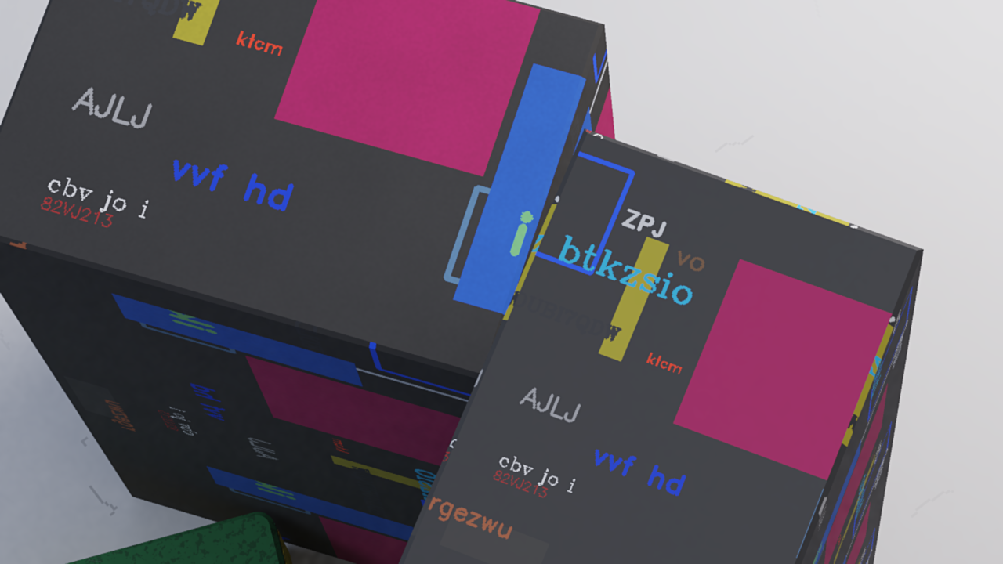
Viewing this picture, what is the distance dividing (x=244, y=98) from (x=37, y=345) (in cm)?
8.2

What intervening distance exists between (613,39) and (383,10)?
0.612 ft

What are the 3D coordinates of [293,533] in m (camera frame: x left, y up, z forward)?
(0.044, -0.053, 0.700)

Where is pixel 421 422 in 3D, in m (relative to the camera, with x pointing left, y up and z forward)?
(0.014, -0.025, 0.580)

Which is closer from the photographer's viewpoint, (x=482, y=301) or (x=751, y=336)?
(x=751, y=336)

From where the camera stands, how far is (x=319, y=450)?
0.623 meters

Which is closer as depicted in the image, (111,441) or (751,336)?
(751,336)

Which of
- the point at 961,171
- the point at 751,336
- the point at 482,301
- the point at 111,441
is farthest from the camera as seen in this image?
the point at 961,171

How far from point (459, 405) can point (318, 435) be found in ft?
0.190

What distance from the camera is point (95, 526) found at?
716 millimetres

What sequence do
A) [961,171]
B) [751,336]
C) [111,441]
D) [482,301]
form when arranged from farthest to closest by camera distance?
1. [961,171]
2. [111,441]
3. [482,301]
4. [751,336]

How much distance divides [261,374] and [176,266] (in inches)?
1.55

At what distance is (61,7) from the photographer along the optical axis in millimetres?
568

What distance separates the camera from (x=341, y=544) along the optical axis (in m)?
0.695

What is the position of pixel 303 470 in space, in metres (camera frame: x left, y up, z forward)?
(0.038, -0.037, 0.642)

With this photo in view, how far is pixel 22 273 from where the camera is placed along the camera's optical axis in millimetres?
571

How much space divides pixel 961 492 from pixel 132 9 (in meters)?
0.231

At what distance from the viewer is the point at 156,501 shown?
71.3 cm

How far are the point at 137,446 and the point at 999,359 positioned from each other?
18.7 centimetres

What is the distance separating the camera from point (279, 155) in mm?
557

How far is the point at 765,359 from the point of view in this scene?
45.3cm

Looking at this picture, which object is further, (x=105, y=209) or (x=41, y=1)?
(x=41, y=1)

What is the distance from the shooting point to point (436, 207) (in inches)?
21.72
